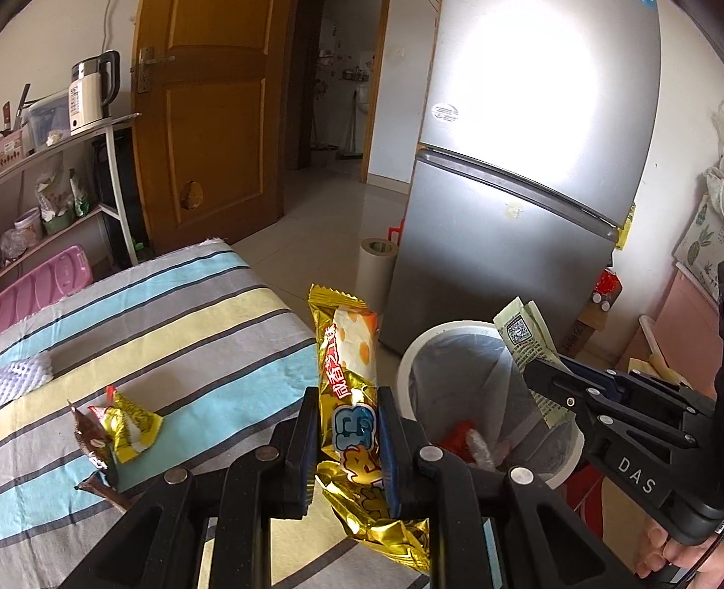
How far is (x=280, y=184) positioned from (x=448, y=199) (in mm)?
1210

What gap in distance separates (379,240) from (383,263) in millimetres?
119

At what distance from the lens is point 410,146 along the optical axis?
7.143 feet

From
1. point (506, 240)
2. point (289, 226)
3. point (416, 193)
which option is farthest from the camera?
point (289, 226)

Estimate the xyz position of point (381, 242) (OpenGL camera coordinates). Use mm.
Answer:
(67, 179, -1038)

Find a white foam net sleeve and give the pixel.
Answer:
[18, 381]

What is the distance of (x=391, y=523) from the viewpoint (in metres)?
0.079

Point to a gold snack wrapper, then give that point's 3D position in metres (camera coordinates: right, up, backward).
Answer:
[349,367], at (-0.004, -0.026, -0.107)

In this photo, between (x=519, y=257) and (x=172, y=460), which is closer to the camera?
(x=172, y=460)

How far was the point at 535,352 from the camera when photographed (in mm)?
154

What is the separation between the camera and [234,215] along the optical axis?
1.333 meters

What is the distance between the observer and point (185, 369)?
0.221 meters

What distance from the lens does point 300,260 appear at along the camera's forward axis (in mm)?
1344

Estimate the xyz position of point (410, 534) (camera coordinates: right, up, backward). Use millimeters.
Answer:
(17, -80, -76)

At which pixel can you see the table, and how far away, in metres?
(168, 318), 0.266 metres

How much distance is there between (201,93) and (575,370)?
133.6cm

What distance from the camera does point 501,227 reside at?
578mm

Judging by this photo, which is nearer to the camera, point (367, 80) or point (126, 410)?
point (126, 410)

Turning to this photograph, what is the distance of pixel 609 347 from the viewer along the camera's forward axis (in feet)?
3.294

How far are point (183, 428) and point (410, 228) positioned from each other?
2.073 feet
